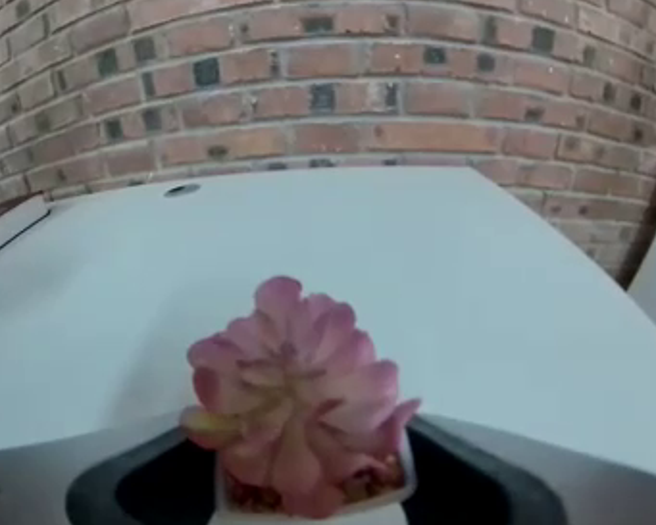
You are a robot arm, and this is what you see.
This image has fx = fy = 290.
(1) Estimate the distance from the camera to the pink flower near (297, 393). Report lengths in centimeters.
Solution: 8.7
(2) quick check: the spot at (254, 139) or the spot at (68, 264) closer to cam?
Solution: spot at (68, 264)
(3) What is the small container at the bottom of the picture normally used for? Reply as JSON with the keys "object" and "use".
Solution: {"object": "small pot", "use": "holding a plant"}
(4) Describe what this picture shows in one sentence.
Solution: A pink succulent-like plant in a small pale pot sits between dark gripper fingers, with a white tabletop and a brick wall behind it.
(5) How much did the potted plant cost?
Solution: The photo can't show what the plant cost, so I can't tell.
(6) depth of the spot at (206, 6)
Report lengths in centimeters.
Solution: 33.1
